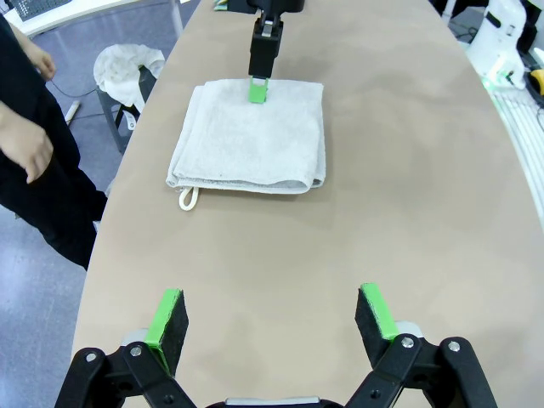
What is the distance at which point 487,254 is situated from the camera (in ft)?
1.01

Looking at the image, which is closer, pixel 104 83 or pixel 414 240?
pixel 414 240

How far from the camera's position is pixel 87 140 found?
5.246 ft

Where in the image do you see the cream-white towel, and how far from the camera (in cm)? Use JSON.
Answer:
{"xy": [252, 136], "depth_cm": 38.3}

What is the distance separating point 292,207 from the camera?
1.136 feet

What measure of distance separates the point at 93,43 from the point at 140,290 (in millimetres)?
2822

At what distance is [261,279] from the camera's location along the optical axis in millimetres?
309

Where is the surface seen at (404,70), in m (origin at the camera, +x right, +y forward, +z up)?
(0.233, 0.467, 0.244)

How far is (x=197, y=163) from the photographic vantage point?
37.0cm

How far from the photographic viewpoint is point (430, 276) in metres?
0.30

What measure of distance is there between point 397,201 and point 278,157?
15.2 centimetres

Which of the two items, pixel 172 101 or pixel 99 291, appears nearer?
pixel 99 291

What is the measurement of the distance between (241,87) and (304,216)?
0.695ft

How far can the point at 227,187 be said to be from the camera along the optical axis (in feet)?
1.14

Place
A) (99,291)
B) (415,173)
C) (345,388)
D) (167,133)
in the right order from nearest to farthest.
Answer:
(345,388)
(99,291)
(415,173)
(167,133)

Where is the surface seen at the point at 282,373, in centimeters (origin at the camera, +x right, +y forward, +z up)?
(1.1, 26.4, -15.5)

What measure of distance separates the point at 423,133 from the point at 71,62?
278.4 centimetres

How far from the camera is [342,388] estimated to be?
254mm
